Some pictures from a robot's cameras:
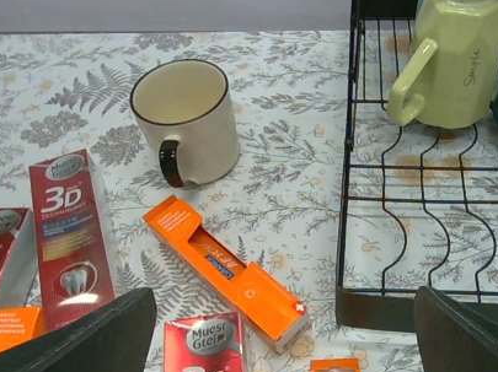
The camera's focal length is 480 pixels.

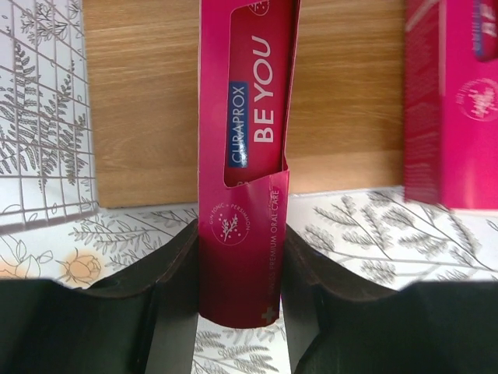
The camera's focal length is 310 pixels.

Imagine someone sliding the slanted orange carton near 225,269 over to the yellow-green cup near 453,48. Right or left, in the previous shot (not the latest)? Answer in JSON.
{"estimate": "right"}
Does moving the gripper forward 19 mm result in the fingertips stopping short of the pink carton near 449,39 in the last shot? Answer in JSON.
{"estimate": true}
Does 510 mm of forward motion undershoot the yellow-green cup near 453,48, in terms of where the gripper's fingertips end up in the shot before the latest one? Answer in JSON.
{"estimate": false}
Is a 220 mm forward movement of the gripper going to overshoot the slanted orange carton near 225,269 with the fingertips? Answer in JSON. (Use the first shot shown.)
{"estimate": true}
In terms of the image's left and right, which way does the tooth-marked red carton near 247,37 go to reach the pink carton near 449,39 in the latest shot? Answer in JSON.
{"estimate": "right"}
